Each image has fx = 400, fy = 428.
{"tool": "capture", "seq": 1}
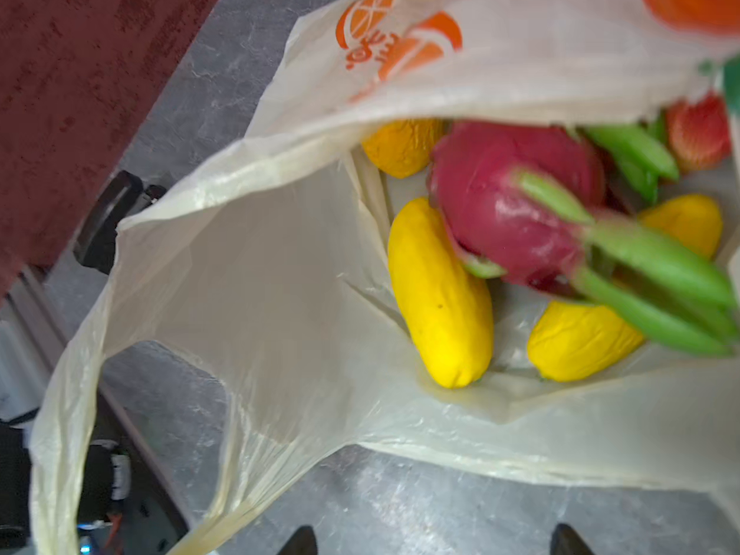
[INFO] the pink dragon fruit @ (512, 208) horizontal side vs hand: Right
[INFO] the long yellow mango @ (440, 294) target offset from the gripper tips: Right by 0.6cm / up by 0.1cm / forward by 15.1cm
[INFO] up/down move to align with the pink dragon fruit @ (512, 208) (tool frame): Up by 5.1cm
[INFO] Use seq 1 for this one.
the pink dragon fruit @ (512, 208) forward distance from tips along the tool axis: 12.9cm
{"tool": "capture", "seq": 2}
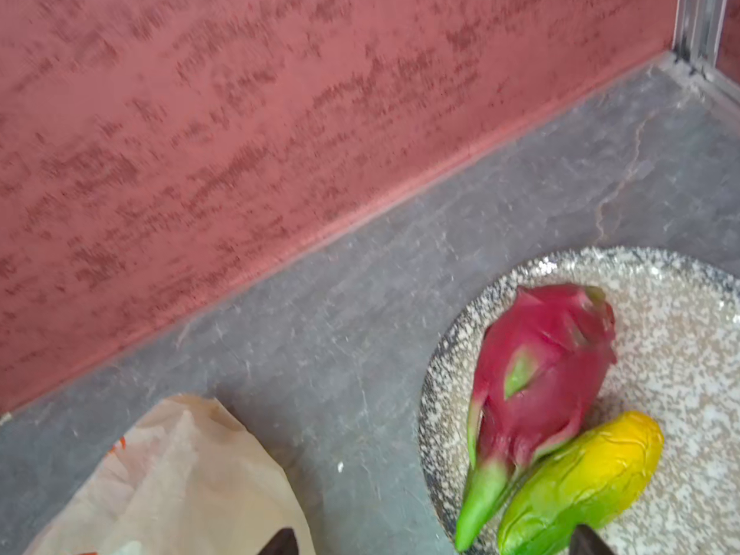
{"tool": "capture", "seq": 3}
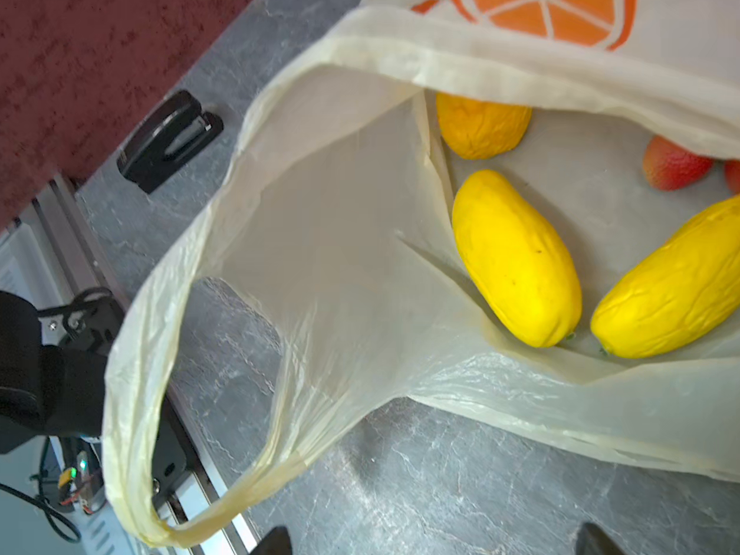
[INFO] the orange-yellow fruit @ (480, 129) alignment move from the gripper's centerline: Right by 3.4cm / up by 8.0cm
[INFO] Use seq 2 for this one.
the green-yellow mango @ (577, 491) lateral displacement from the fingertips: Right by 9.1cm
